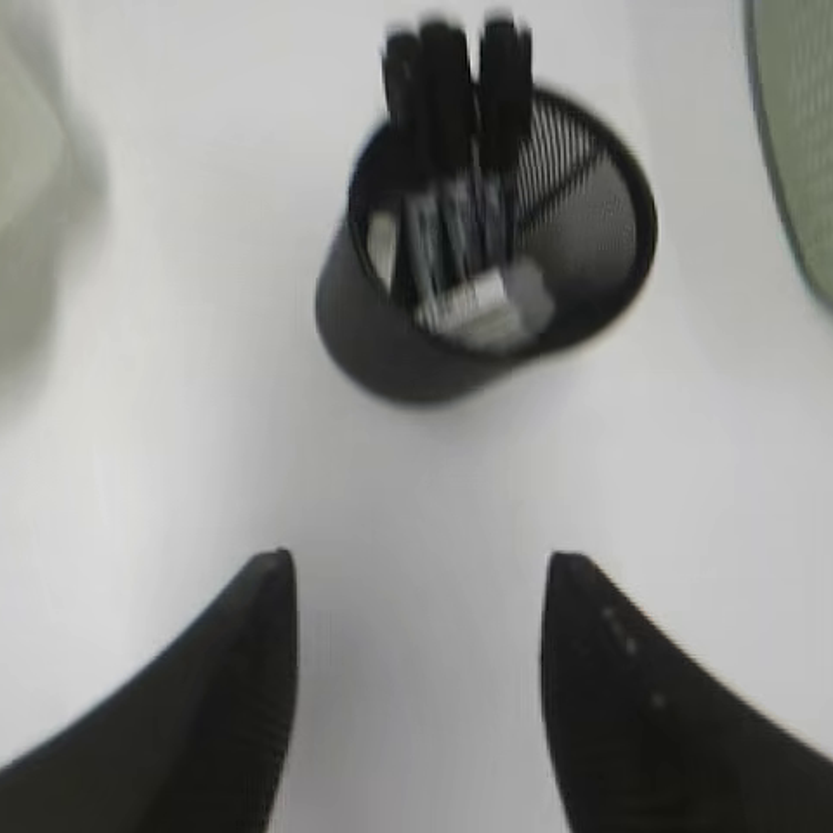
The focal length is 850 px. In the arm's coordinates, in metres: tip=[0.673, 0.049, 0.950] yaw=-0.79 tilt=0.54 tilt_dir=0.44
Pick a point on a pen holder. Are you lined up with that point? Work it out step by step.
Pen holder: at (587, 229)
Where the gripper would land: (309, 559)
Error right in the picture ≈ 0.070 m
Error up in the picture ≈ 0.096 m
Picture right, in the arm's axes = (cos(yaw), sin(yaw)) = (cos(-0.79), sin(-0.79)) = (0.704, -0.710)
Picture up, in the arm's axes = (-sin(yaw), cos(yaw)) = (0.710, 0.704)
Move = error right * picture right + error up * picture up = 0.070 * (0.704, -0.710) + 0.096 * (0.710, 0.704) = (0.117, 0.018) m
New position = tip + move = (0.673, 0.049) + (0.117, 0.018) = (0.790, 0.067) m
Length of the move = sqrt(0.117^2 + 0.018^2) = 0.118 m
Lined up (within 0.02 m)? 0.118 >= 0.02, so no
